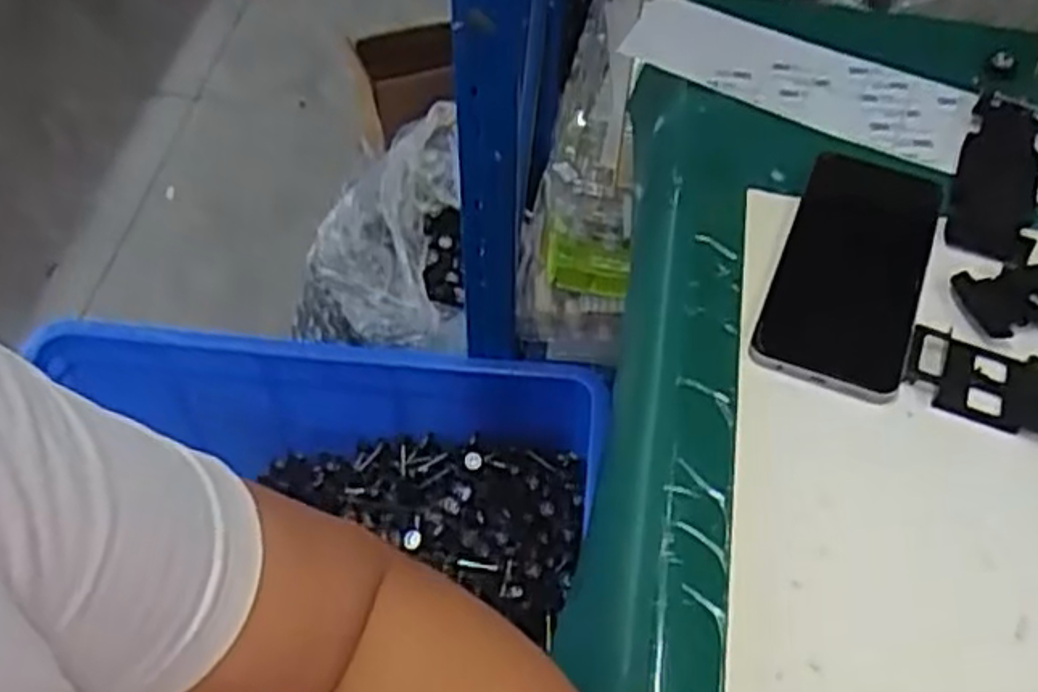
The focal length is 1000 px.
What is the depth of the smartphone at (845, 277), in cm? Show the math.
Opposite edges: (893, 167), (818, 382)
True size across the line of sight ≈ 12.0 cm
Apparent size = √((893 − 818)² + (382 − 167)²) = 228 px
Depth = focal length × true size / apparent size = 1000 × 12.0 / 228 = 52.6 cm
